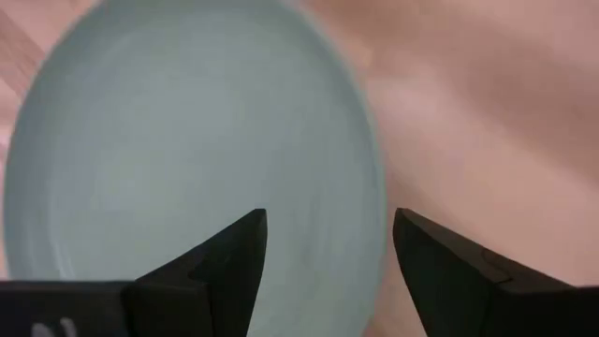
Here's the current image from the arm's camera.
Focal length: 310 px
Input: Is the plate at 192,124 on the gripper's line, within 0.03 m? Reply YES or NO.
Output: NO
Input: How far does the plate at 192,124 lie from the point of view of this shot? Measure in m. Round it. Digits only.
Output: 0.19
